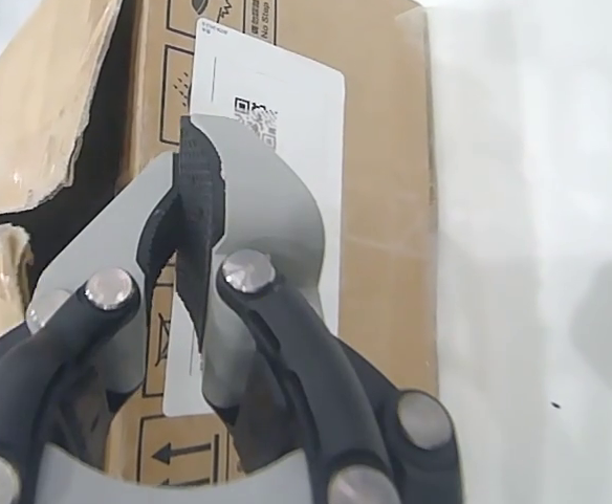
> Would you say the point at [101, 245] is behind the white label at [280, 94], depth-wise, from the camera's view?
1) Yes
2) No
2
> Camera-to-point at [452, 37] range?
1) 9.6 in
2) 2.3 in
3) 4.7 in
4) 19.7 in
1
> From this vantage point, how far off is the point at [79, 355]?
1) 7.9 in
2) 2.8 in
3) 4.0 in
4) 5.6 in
2
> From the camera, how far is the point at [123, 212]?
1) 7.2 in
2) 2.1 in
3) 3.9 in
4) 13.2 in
3
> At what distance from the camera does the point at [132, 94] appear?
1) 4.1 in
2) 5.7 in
2
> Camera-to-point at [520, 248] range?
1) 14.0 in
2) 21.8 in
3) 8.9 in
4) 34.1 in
3
